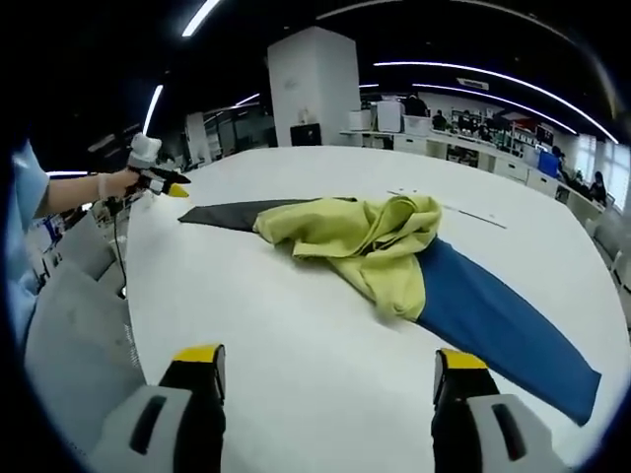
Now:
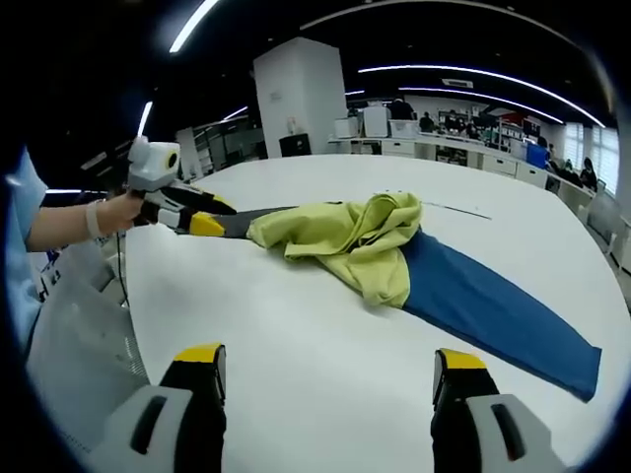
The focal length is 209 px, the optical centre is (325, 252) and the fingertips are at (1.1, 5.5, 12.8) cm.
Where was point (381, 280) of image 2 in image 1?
[395, 289]
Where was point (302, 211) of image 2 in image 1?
[314, 207]
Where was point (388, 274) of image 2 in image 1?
[403, 283]
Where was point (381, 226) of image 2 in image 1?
[398, 230]
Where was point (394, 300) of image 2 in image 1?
[409, 312]
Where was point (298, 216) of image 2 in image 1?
[310, 212]
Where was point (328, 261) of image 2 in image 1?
[340, 264]
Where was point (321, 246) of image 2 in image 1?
[333, 247]
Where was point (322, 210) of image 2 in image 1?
[336, 208]
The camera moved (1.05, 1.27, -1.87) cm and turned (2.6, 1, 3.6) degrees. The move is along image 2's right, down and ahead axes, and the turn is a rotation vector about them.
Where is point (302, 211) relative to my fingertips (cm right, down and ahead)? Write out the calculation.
In image 1: (314, 207)
Lens distortion: small
Corrected for the turn = (314, 207) rotated by (-2.6, -1, -3.6) degrees = (308, 218)
Disparity in y = 218 - 211 = 7 px, too small to triangulate
Depth ≈ 28.8 cm
Right of the camera ≈ -3.3 cm
Down from the camera ≈ -5.8 cm
From the fingertips = (right, down, depth) - fingertips = (-3.3, -5.8, 28.8) - (1.1, 5.5, 12.8) = (-4.4, -11.3, 16.0) cm
Between the fingers? no
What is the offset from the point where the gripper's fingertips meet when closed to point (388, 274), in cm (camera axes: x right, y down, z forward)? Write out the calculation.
In image 1: (403, 283)
Lens distortion: too large to triangulate
Depth ≈ 22.4 cm
Right of the camera ≈ 7.0 cm
Down from the camera ≈ 2.4 cm
From the fingertips = (right, down, depth) - fingertips = (7.0, 2.4, 22.4) - (1.1, 5.5, 12.8) = (5.9, -3.1, 9.6) cm
Between the fingers? no
